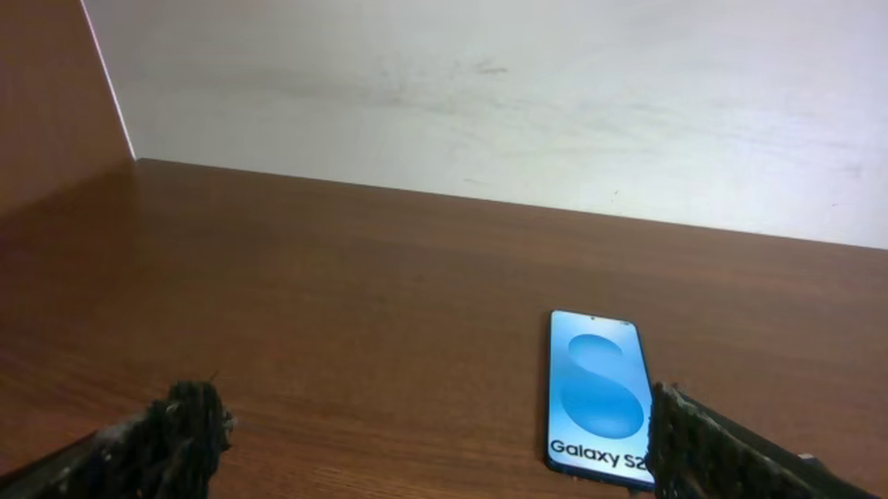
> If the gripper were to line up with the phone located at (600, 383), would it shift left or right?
Right
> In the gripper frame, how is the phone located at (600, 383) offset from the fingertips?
4.5 inches right, 6.4 inches down, 7.3 inches forward
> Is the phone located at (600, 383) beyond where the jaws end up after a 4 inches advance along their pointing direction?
Yep
